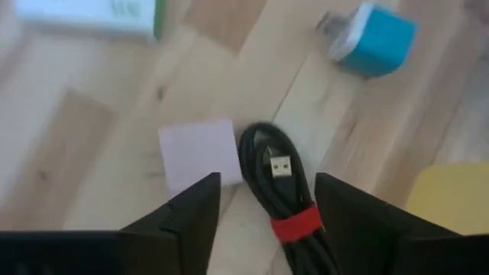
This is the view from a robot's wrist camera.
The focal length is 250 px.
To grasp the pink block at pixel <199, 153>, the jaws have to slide left.
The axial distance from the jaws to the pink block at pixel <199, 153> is 3.4 centimeters.
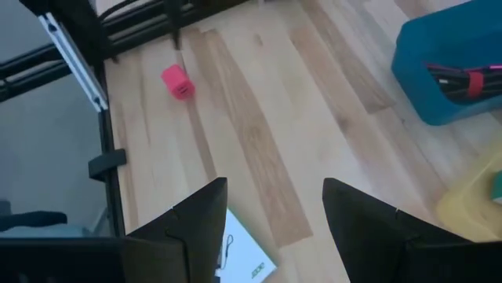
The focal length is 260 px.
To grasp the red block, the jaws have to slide left.
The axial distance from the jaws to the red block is 29.0 centimeters.
